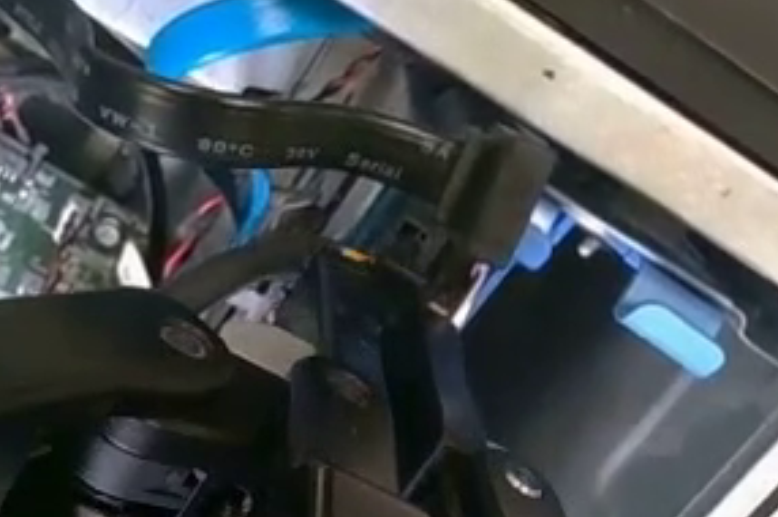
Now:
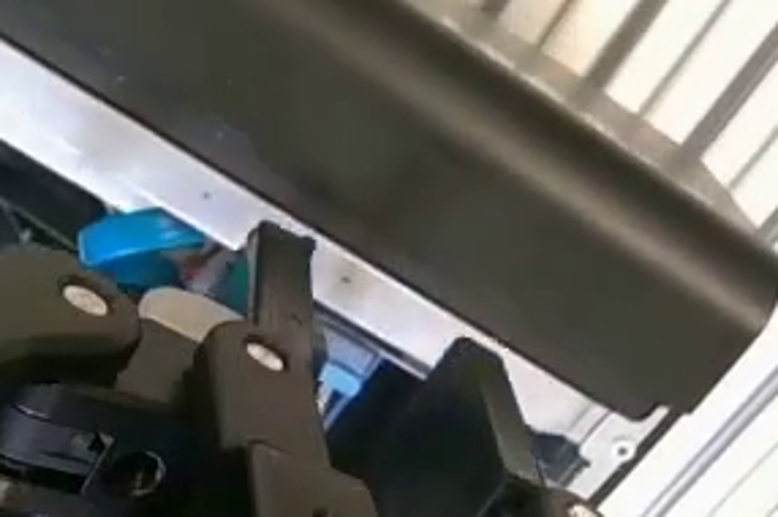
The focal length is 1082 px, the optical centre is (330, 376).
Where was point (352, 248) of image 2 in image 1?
[561, 26]
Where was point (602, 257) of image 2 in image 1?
out of view
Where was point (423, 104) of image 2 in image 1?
out of view
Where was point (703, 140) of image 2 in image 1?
out of view
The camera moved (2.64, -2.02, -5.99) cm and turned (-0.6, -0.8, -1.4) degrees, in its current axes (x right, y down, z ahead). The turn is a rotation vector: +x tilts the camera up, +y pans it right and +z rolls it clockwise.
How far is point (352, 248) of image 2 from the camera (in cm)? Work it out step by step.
In image 1: (561, 26)
Lens distortion: small
Without the rotation = (561, 26) rotated by (0.6, 0.8, 1.4) degrees = (586, 18)
Shift in x = 586 − 352 = 234 px
Pixels from centre = 586 − 330 = 256 px
Depth = (focal length × move right − pixels from centre × move ahead) / shift = (1082 × 2.64 − 256 × (-5.99)) / 234 = (2856.48 − (-1533.44)) / 234 = 4389.92 / 234 = 18.8 cm
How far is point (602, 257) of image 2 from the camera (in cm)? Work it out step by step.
In image 1: out of view, so can't triangulate
Depth by eye ≈ 18.6 cm
